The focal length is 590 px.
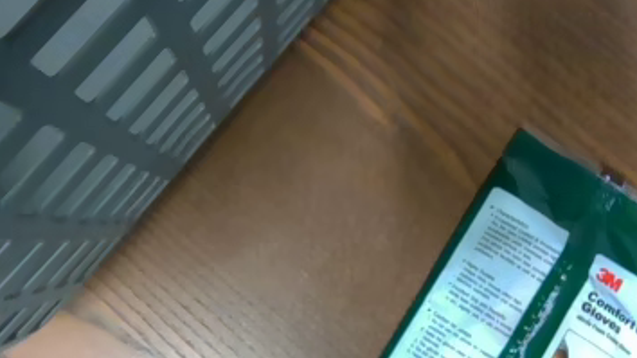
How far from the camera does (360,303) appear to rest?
327 millimetres

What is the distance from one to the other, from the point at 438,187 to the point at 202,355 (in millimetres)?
164

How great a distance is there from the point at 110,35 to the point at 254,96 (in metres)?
0.205

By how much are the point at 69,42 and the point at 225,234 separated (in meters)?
0.212

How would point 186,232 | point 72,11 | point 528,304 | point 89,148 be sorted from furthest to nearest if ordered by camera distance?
point 186,232, point 528,304, point 89,148, point 72,11

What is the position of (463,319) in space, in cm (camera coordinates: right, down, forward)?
(8.1, 7.8, 31.5)

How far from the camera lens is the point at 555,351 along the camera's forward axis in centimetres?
30.5

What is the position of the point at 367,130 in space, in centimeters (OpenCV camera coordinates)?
(2.9, -2.8, 34.3)

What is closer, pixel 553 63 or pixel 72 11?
pixel 72 11

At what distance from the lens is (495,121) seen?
1.124ft

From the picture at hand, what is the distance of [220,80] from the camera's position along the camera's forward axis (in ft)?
0.790

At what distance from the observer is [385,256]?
0.331 meters

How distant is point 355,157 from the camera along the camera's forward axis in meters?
0.341

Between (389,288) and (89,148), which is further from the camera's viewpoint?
(389,288)

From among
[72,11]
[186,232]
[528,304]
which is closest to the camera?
[72,11]

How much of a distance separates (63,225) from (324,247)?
0.507ft

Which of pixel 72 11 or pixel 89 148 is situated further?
pixel 89 148

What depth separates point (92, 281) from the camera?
332 millimetres

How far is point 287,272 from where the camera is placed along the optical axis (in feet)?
1.085

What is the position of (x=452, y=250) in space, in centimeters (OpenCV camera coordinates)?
(7.7, 4.1, 32.7)

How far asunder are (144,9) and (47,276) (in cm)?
14.1

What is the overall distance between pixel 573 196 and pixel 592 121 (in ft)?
0.162

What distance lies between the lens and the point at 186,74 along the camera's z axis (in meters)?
0.204
